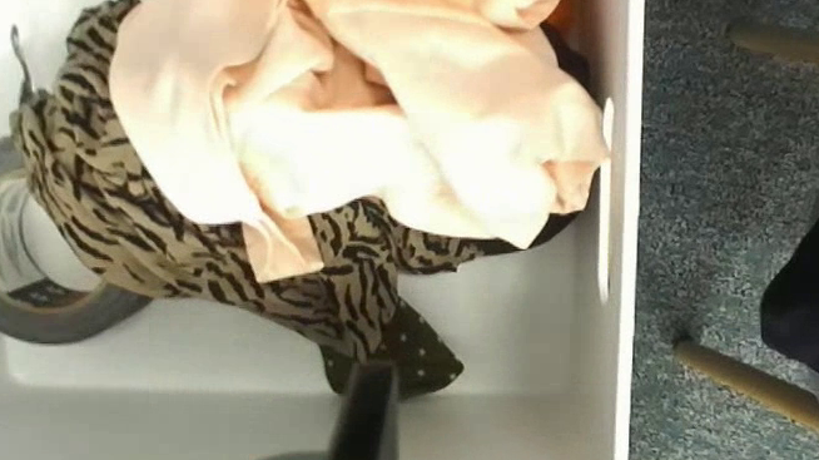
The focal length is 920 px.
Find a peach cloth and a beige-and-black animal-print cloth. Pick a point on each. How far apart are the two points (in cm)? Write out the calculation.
Peach cloth: pixel (333, 73), depth ≈ 42.5 cm
Beige-and-black animal-print cloth: pixel (160, 255), depth ≈ 48.5 cm
Gap in the image plane ≈ 13.0 cm
Depth gap = 48.5 − 42.5 = 6.0 cm
Distance = √(gap in the image plane² + depth gap²) = √(13.0² + 6.0²) = 14.3 cm
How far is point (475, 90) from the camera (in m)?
0.405
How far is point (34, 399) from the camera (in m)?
0.561
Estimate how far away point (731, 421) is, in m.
1.279
